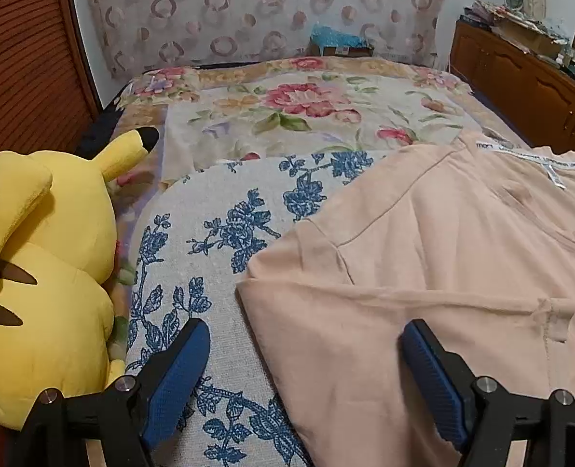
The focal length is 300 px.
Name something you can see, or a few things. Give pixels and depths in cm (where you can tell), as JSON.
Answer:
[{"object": "peach T-shirt", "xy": [482, 262], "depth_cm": 13.2}, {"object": "yellow plush toy", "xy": [34, 291]}]

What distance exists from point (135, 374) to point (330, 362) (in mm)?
81

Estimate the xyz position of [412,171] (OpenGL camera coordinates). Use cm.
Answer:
(7.8, 4.0, -17.4)

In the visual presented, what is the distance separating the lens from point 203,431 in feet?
0.298

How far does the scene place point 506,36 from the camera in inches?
43.34

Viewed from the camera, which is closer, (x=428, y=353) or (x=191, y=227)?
(x=428, y=353)

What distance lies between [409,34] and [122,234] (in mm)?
1966

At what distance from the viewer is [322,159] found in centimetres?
18.7

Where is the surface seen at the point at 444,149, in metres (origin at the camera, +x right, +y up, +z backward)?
(0.112, 0.062, -0.190)

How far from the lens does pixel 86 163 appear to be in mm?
356

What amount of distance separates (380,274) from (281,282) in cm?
4.5

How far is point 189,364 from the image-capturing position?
9.2 cm

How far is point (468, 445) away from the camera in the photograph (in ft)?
0.157

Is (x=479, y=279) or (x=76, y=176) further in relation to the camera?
(x=76, y=176)

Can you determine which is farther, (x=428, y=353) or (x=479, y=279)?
(x=479, y=279)

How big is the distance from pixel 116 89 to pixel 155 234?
2.005 m

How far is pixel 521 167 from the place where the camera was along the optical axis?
0.182 m

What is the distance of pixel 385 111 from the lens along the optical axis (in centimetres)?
77.7
